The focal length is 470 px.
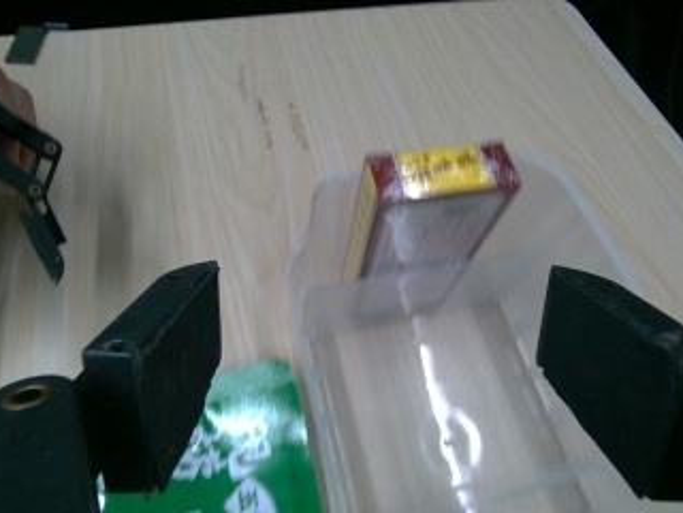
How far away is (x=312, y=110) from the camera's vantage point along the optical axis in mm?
367

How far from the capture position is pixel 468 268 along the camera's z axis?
242mm

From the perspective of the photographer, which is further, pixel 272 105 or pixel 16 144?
pixel 272 105

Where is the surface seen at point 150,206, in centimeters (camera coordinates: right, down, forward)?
(-12.8, -3.4, 30.8)

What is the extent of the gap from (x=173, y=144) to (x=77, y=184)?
70mm

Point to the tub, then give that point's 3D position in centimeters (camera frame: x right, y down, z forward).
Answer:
[449,426], at (5.9, 9.4, 25.6)

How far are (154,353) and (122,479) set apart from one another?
20 mm

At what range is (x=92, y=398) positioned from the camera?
2.46 inches

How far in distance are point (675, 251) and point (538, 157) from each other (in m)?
0.116

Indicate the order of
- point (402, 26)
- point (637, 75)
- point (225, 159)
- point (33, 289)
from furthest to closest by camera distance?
point (637, 75), point (402, 26), point (225, 159), point (33, 289)

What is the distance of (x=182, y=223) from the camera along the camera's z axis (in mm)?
304

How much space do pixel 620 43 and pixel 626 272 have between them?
1300mm

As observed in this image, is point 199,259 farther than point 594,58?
No

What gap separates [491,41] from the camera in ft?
1.425

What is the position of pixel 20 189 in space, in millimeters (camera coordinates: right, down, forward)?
(-152, -32, 215)

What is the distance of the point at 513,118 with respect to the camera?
0.385 meters

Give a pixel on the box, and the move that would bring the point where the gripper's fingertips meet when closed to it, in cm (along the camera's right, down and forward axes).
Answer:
[432, 219], offset (3.0, -2.2, 7.8)

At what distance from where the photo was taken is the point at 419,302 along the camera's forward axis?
0.871 ft

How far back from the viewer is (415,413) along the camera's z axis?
0.258m
